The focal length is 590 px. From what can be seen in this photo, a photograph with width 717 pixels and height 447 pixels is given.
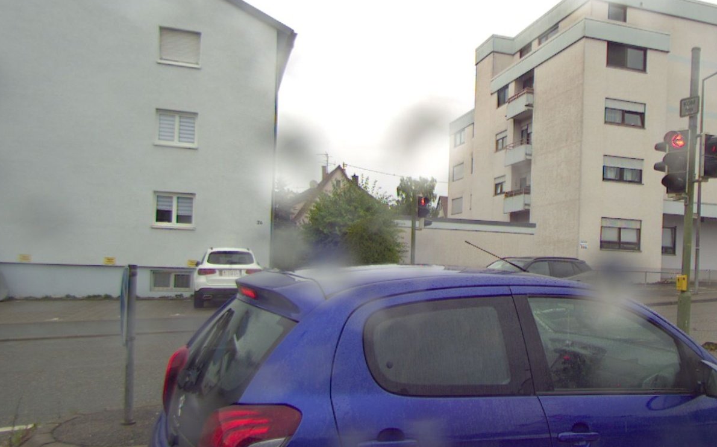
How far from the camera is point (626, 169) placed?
2936 cm

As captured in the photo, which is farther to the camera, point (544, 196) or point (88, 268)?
point (544, 196)

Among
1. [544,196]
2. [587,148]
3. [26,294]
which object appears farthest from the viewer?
[544,196]

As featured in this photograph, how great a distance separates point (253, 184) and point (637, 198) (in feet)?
63.6

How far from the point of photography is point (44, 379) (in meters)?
19.6

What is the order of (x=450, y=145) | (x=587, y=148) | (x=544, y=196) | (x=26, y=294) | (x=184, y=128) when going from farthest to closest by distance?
(x=450, y=145) → (x=544, y=196) → (x=587, y=148) → (x=184, y=128) → (x=26, y=294)

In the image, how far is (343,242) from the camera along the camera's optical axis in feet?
55.0

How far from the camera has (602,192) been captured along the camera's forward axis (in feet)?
93.8

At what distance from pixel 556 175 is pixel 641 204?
454 cm

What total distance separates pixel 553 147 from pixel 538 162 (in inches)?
69.0

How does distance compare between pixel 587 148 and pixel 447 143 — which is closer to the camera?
pixel 587 148

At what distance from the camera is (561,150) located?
2990cm

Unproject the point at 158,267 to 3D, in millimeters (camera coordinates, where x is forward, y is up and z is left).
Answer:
(20744, -1446, 6567)

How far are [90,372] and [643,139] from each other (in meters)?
26.3

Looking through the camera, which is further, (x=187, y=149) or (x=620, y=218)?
(x=620, y=218)

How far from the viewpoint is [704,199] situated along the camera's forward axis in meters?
30.2

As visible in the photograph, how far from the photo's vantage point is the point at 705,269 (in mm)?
31837

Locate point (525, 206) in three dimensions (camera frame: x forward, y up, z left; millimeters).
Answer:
(34238, 1022, -9863)

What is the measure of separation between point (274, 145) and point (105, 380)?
9257 mm

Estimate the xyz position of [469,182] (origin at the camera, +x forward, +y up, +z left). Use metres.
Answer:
(41.58, 2.78, -7.91)

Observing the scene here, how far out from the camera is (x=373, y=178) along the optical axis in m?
19.5

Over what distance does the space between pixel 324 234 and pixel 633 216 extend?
61.1 feet

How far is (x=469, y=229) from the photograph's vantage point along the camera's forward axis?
19.9 meters
